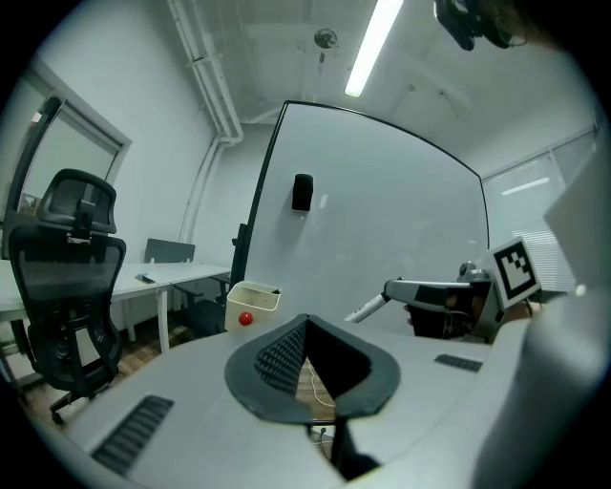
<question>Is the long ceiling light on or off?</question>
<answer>The long ceiling light is on.</answer>
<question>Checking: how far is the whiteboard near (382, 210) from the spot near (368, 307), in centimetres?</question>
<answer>I'd say 36.4 cm.</answer>
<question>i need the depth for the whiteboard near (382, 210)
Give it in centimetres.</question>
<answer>That's 43.5 cm.</answer>
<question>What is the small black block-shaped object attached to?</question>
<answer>the whiteboard</answer>
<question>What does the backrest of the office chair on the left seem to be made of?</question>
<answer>It seems to be made of black mesh on a plastic frame.</answer>
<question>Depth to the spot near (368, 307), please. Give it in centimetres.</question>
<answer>I'd estimate 17.8 cm.</answer>
